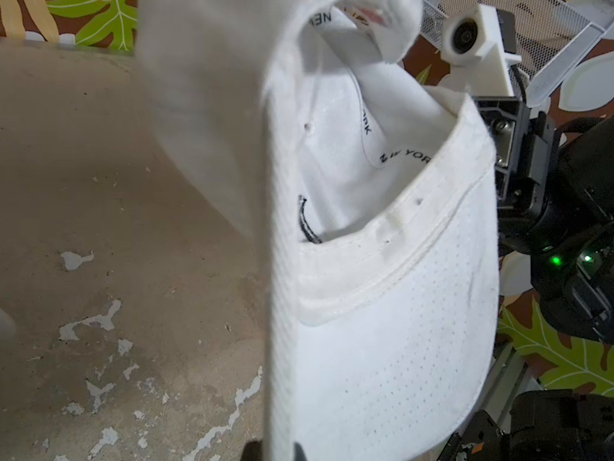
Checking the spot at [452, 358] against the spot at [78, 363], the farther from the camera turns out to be the spot at [78, 363].
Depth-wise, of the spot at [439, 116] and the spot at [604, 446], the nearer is the spot at [439, 116].
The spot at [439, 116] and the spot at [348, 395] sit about 5.1 inches from each other.
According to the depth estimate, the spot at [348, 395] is 6.1 inches from the camera.
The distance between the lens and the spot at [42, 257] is 13.9 inches.
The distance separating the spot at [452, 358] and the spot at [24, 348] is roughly 12.7 inches.
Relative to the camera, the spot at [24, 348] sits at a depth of 11.8 inches.
